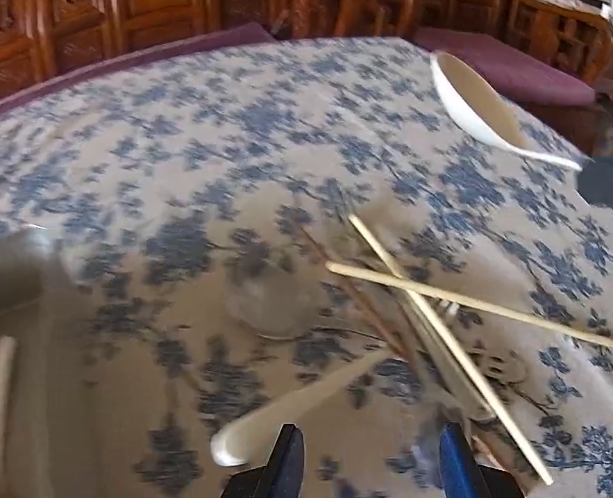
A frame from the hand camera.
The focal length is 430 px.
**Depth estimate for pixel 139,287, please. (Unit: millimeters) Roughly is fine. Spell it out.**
Two hundred forty-six millimetres

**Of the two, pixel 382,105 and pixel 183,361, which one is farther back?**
Pixel 382,105

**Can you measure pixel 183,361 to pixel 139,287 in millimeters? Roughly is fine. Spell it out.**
Sixty-five millimetres

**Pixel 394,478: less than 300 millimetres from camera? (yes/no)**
Yes

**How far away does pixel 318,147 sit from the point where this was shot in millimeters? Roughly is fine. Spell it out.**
Three hundred sixty-seven millimetres

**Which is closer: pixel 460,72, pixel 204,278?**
Pixel 460,72

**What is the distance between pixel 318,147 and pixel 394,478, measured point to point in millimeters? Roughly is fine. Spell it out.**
Two hundred eighty millimetres

